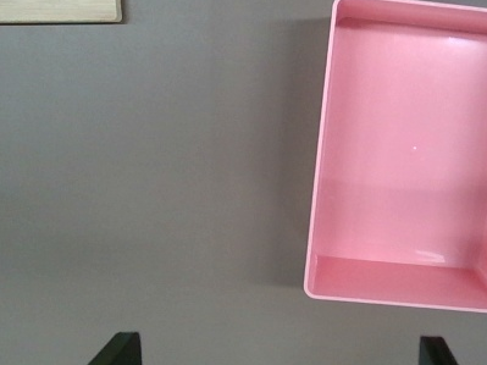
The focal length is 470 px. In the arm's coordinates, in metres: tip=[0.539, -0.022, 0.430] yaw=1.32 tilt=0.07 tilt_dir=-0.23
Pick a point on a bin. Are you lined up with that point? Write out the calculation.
Bin: pixel (435, 281)
Spot straight below the gripper: (302, 157)
Error right in the image ≈ 0.160 m
Error up in the image ≈ -0.150 m
Image right, in the arm's axes = (cos(yaw), sin(yaw)) = (cos(1.32), sin(1.32)) = (0.248, 0.969)
Image up, in the arm's axes = (-sin(yaw), cos(yaw)) = (-0.969, 0.248)
Move = error right * image right + error up * image up = 0.160 * (0.248, 0.969) + (-0.150) * (-0.969, 0.248) = (0.185, 0.118) m
Goal = tip + move = (0.539, -0.022) + (0.185, 0.118) = (0.724, 0.096) m
Distance to move = sqrt(0.185^2 + 0.118^2) = 0.219 m
Lined up (within 0.02 m)? 0.219 >= 0.02, so no
